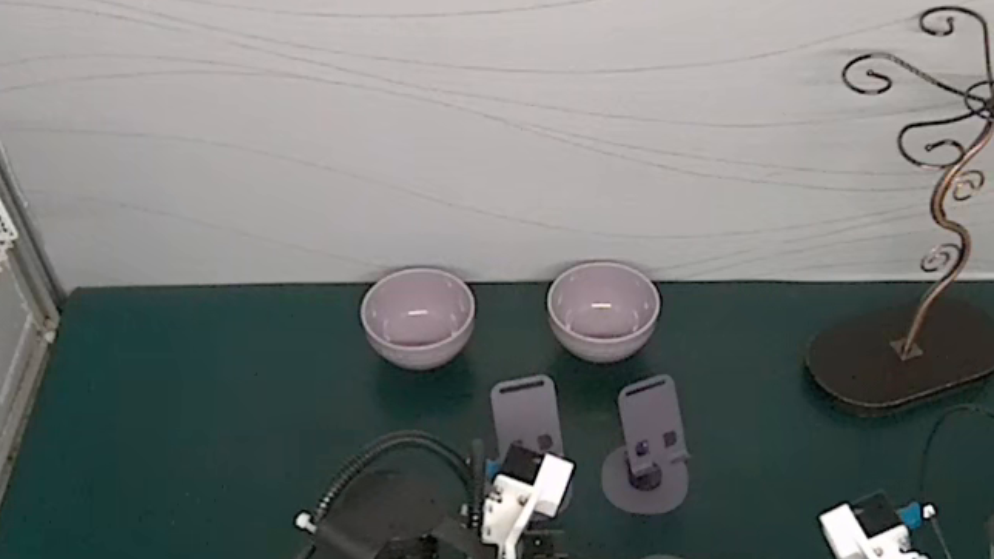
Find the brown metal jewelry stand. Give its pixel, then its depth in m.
(903, 356), 1.172 m
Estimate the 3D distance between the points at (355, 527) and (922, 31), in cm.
71.1
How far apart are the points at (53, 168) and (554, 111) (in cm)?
51.0
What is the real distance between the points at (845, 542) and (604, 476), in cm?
38.1
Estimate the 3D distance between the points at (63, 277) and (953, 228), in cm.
93.6
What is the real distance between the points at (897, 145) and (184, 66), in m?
0.64
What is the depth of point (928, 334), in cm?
115.6
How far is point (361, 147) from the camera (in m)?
1.13
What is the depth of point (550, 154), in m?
1.15
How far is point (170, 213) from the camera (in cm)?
119.0
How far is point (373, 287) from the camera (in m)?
1.16
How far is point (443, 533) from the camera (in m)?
0.63
